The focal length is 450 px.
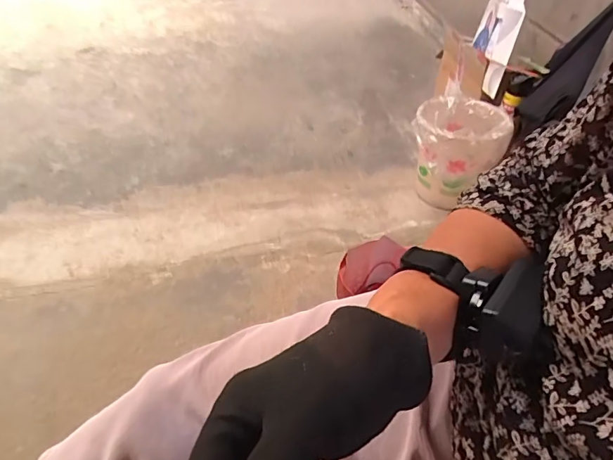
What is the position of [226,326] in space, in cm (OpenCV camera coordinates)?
(-17.3, 20.6, 97.4)

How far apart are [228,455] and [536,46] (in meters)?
1.348

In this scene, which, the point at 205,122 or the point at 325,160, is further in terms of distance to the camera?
the point at 205,122

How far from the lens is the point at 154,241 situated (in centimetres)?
110.8

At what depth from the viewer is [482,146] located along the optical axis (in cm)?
104.4

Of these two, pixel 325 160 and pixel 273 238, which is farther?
pixel 325 160

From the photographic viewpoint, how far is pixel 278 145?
1391 millimetres

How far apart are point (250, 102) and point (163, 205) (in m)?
0.552

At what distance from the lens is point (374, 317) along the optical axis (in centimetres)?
24.5

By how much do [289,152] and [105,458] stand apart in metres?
1.018

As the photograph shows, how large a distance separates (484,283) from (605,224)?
7.3 cm

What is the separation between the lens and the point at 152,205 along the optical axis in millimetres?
1211

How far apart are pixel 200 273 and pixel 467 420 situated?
2.596 feet

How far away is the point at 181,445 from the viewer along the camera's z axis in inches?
16.37

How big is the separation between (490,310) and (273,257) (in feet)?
2.707

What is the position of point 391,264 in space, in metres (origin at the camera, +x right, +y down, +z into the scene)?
(0.157, 0.064, 0.833)

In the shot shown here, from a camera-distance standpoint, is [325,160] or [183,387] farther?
[325,160]

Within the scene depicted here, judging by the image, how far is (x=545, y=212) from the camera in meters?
0.330

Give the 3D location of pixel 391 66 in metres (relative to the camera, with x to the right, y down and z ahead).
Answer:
(0.279, -0.538, 1.494)

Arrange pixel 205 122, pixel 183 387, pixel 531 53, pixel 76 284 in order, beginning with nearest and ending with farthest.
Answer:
pixel 183 387, pixel 76 284, pixel 531 53, pixel 205 122

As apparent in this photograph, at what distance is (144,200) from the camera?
4.025 feet

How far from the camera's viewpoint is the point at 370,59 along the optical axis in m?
1.509

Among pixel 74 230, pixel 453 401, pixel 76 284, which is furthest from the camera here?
pixel 74 230
